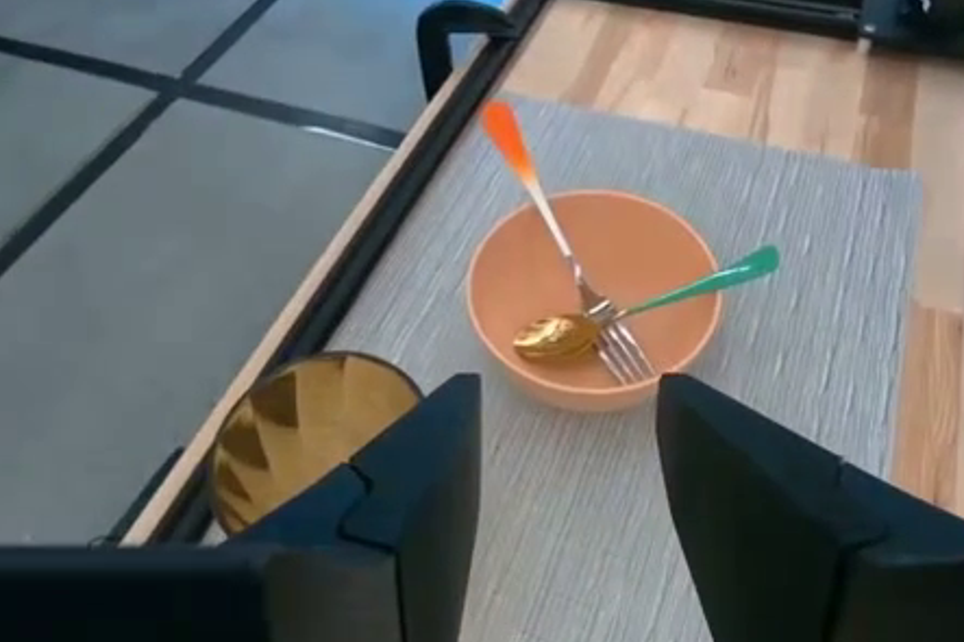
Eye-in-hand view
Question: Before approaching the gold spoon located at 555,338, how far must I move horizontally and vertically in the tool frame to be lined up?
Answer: right by 0.018 m, then down by 0.126 m

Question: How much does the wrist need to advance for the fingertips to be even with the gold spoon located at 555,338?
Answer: approx. 0.311 m

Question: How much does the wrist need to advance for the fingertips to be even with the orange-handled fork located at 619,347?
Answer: approx. 0.308 m

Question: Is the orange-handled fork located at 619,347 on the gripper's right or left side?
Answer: right

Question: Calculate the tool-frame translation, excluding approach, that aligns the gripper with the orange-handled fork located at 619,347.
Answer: right by 0.057 m, then down by 0.131 m

